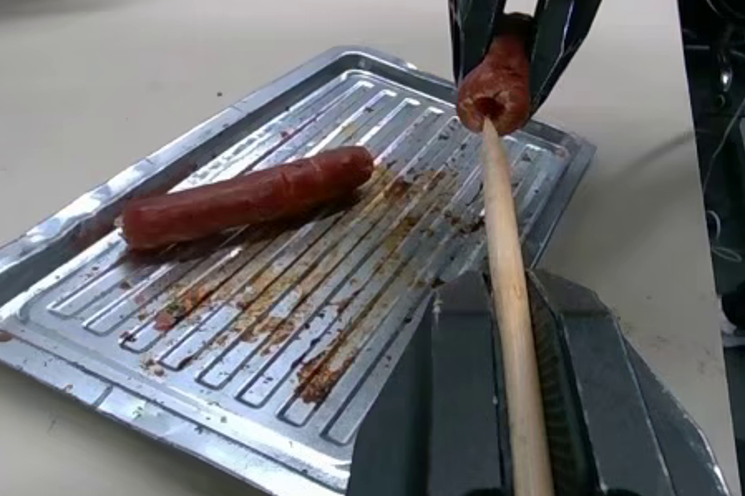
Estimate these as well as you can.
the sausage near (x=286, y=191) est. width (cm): 1.6
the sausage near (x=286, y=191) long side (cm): 8.6
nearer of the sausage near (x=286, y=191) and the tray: tray
